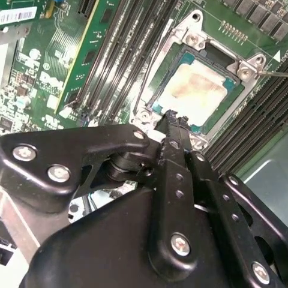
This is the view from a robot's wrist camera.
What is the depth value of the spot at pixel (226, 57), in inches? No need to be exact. 7
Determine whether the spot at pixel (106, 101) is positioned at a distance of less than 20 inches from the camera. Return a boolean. True
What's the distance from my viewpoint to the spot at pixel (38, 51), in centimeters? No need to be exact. 19
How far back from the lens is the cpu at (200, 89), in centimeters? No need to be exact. 18
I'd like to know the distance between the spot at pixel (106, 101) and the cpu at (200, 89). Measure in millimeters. 77
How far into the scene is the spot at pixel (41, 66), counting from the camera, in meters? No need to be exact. 0.19
